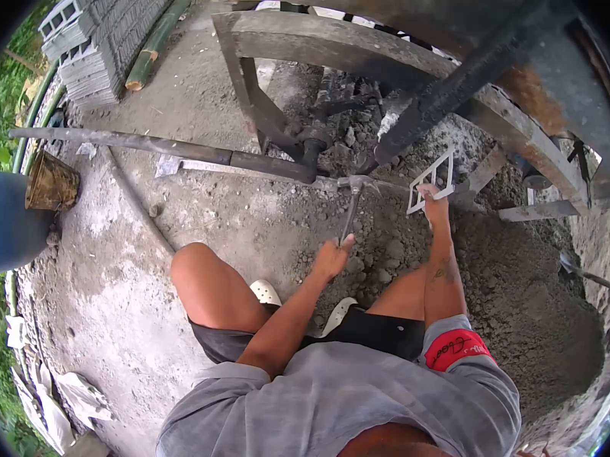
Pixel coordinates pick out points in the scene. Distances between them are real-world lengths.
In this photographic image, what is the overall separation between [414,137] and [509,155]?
0.591m

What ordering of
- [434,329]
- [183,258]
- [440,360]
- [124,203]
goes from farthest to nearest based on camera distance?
[124,203], [183,258], [434,329], [440,360]

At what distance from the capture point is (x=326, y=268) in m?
0.481

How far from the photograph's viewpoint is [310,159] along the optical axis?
0.582 meters

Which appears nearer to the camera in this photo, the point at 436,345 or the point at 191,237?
the point at 436,345

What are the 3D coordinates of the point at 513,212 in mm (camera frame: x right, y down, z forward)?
(856, -83, 677)

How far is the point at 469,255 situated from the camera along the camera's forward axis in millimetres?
723

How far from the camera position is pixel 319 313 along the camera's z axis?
75.7cm

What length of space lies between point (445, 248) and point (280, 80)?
0.811 metres

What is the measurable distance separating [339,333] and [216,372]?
1.257 feet

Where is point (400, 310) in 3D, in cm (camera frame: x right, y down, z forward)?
(22.0, 18.7, 48.1)

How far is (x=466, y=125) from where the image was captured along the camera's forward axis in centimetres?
84.6

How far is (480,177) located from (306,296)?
76.4 cm

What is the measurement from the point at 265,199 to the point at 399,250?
49.0 centimetres

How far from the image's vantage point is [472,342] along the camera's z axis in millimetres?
243

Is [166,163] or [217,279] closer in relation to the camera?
[217,279]

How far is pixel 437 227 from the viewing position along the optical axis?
1.535 ft

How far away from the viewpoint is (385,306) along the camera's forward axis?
508 mm

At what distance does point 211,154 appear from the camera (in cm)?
53.9

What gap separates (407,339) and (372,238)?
0.400 metres

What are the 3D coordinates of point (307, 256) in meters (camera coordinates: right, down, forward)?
(0.008, 0.096, 0.784)

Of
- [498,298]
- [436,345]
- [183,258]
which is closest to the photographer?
[436,345]

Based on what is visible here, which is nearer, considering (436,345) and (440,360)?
(440,360)
